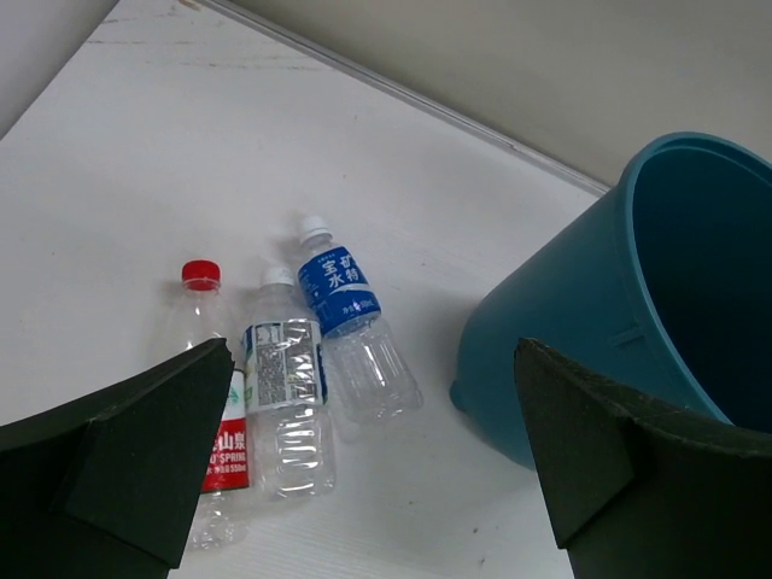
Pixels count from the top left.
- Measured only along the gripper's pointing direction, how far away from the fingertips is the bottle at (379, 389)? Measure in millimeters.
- About 125 millimetres along the axis.
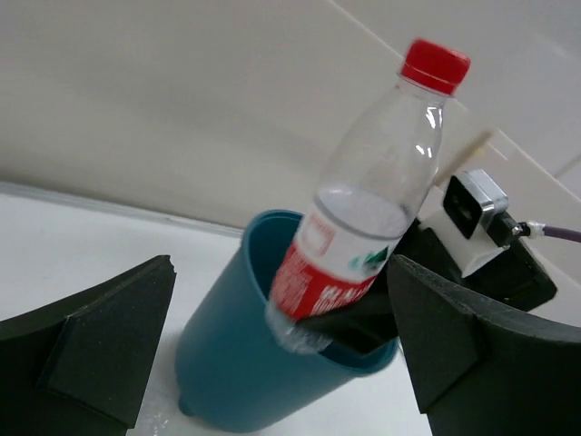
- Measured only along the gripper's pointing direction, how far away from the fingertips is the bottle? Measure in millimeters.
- About 71 millimetres along the axis.
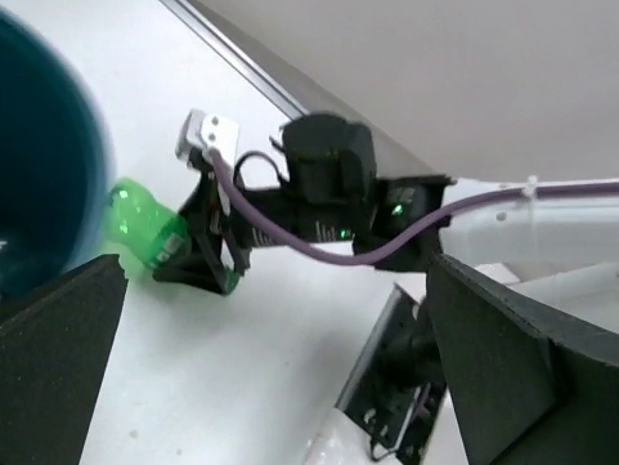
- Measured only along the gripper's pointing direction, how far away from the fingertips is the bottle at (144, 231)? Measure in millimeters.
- About 174 millimetres along the axis.
